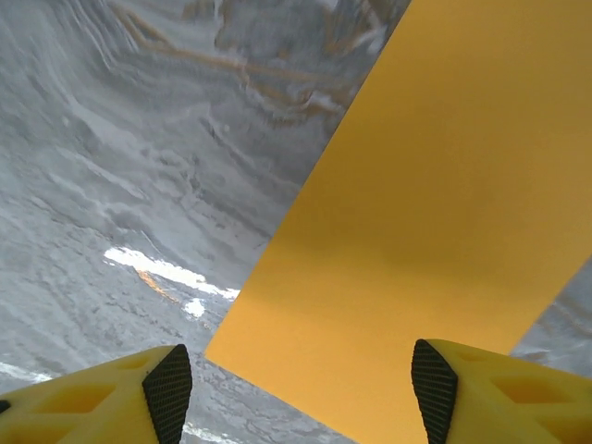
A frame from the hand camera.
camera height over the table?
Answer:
0.119 m.
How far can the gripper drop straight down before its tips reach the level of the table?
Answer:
0.037 m.
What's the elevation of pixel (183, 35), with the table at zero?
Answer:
0.000 m.
